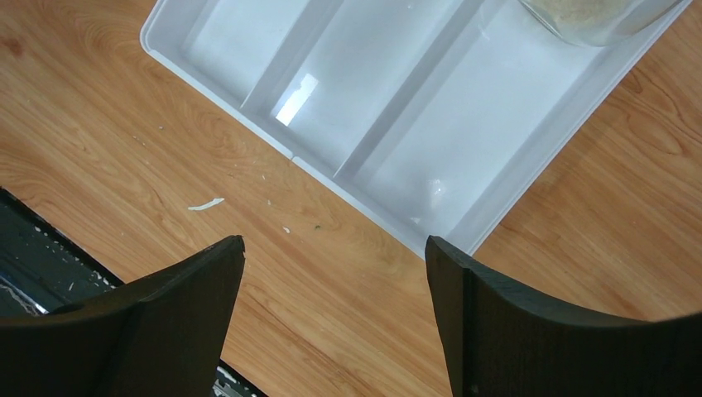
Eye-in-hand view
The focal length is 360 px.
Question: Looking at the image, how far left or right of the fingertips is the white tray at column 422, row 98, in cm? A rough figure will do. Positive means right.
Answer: 6

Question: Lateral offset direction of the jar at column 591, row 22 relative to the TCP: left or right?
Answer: right

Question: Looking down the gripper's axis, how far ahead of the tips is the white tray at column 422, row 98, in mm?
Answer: 140

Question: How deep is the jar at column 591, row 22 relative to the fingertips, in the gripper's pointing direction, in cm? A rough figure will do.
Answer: 12

